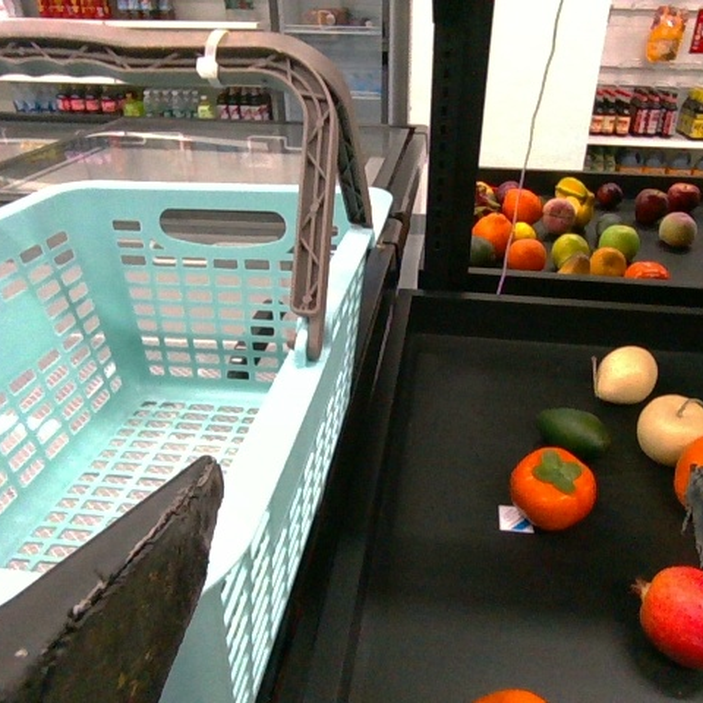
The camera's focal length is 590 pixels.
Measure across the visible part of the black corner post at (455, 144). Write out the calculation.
Actual size ≈ 7.2 cm
Endpoints: (431, 143), (479, 146)
Size in pixels = √((479 - 431)² + (146 - 143)²) = 48 px
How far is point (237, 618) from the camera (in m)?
0.227
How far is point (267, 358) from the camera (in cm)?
51.6
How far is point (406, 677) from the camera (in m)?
0.478
